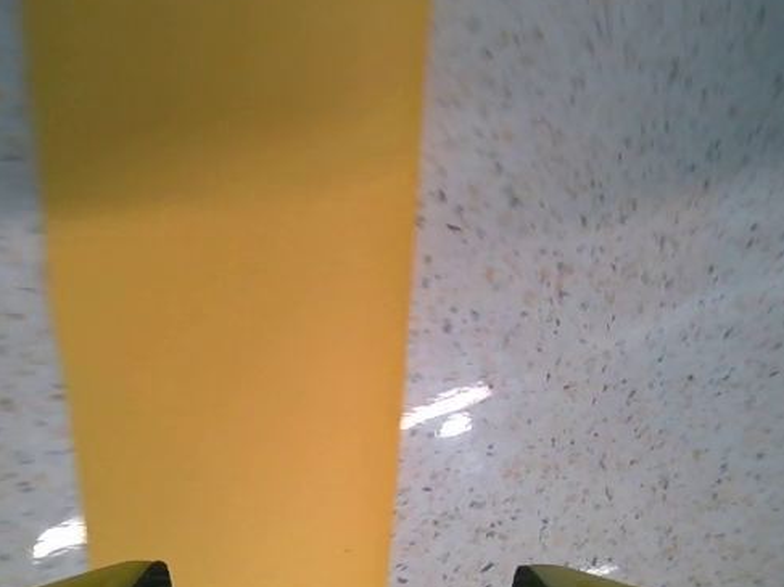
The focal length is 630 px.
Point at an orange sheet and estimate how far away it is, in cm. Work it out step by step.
Pixel: (229, 123)
Edges: (53, 307), (406, 307)
Size in the image = 406 - 53 = 353 px
Physical size ≈ 9.8 cm
Distance = focal length × physical size / size in the image = 630 × 9.8 / 353 = 17.5 cm
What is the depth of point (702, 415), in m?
0.239
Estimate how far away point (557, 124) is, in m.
0.186
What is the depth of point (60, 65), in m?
0.146
